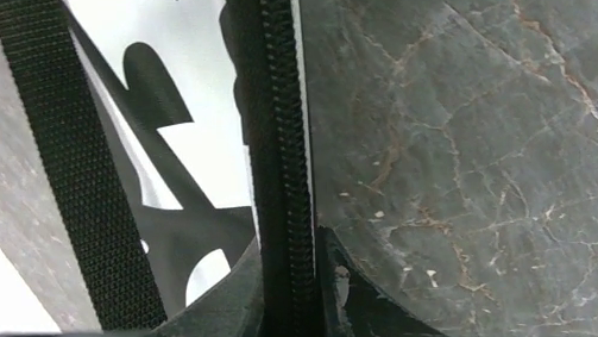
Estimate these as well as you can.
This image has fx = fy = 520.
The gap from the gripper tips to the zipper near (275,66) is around 7 centimeters.
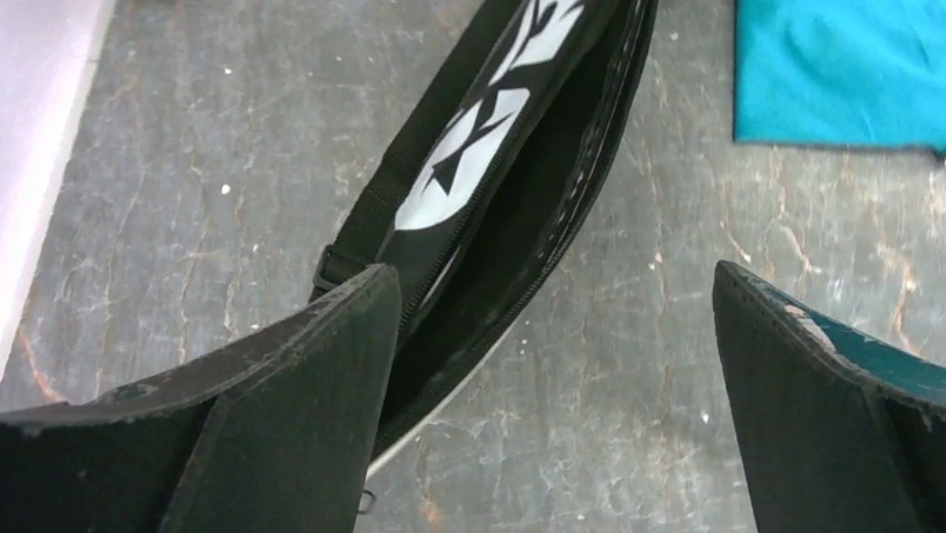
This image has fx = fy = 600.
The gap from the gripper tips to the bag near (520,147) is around 11 centimeters.
